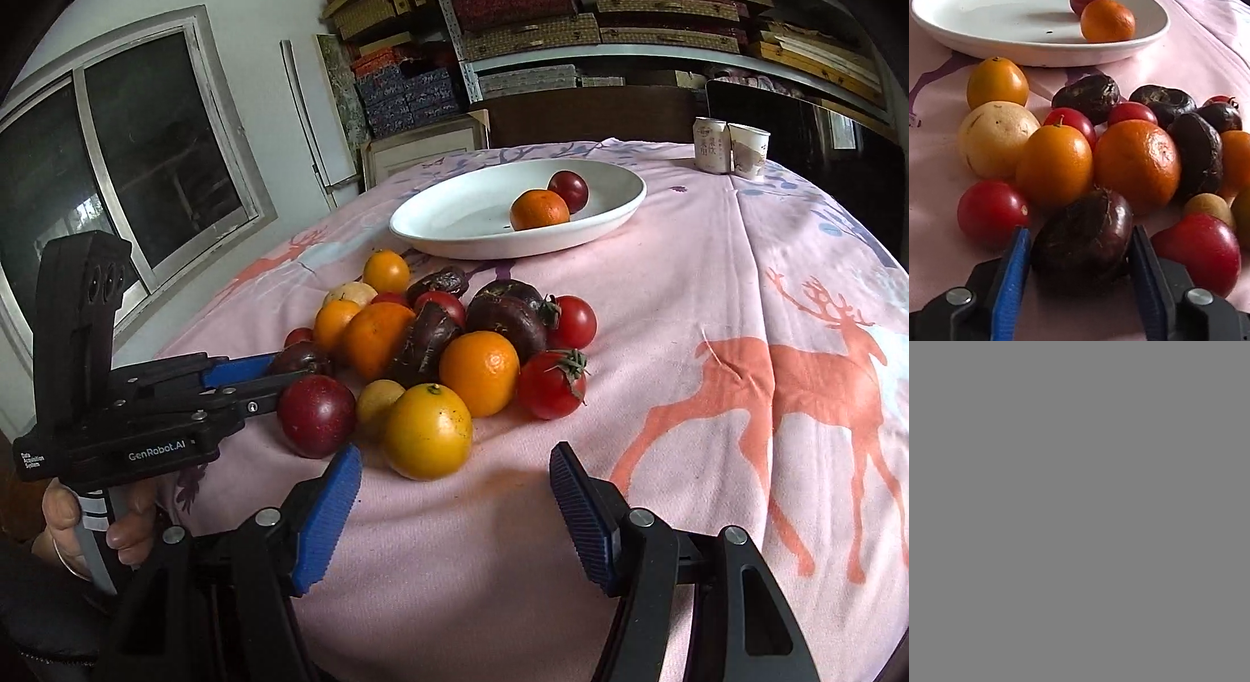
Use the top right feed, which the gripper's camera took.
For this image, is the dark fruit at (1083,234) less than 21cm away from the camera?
yes
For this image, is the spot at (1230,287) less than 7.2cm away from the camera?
no
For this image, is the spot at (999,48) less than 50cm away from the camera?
yes
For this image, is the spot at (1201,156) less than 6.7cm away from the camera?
no
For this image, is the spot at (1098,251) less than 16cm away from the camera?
yes
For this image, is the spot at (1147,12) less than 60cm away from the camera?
yes
